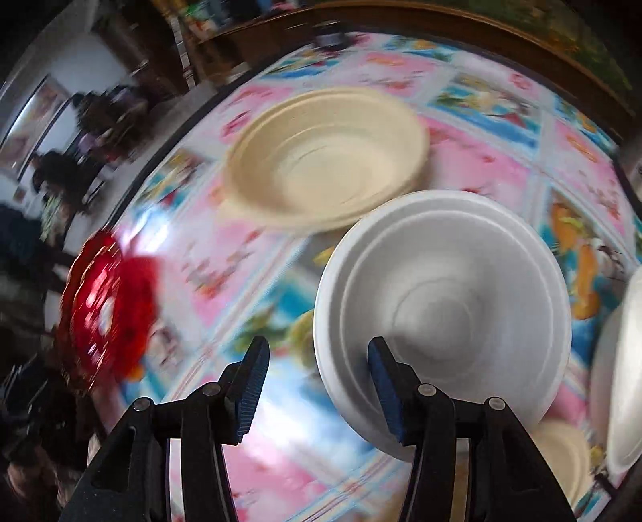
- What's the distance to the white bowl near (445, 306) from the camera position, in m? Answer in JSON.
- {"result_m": 0.130}
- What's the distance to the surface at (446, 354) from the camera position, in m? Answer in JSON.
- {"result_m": 0.124}
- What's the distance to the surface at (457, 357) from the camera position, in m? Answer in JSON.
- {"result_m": 0.121}
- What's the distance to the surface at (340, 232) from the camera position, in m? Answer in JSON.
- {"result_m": 0.174}
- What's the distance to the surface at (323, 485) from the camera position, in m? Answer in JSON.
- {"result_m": 0.121}
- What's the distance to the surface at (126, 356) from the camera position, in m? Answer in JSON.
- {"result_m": 0.201}
